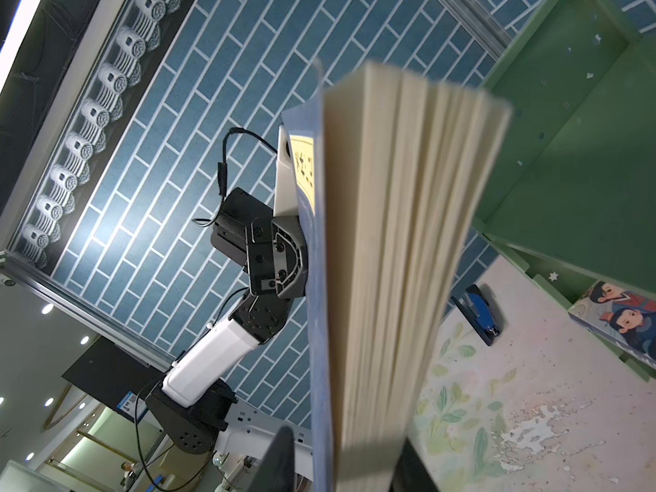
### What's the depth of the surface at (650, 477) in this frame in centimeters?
29.3

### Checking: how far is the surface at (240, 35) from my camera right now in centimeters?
66.1

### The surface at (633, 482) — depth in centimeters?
30.0

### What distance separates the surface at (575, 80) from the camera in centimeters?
28.2

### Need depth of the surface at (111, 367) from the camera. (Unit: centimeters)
85.5

